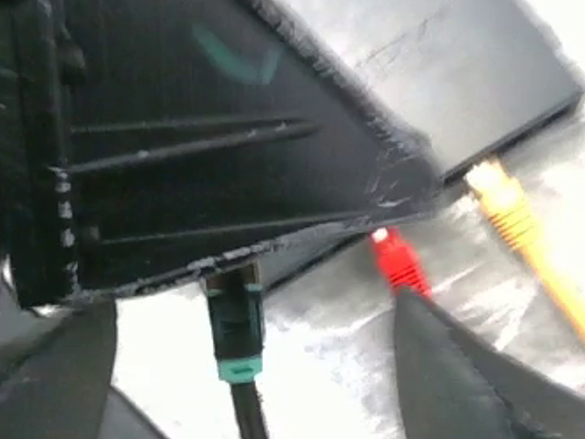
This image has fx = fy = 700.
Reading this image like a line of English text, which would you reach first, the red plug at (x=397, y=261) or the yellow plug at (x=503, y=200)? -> the red plug
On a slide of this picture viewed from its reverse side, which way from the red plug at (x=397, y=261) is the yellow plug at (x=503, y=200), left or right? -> left
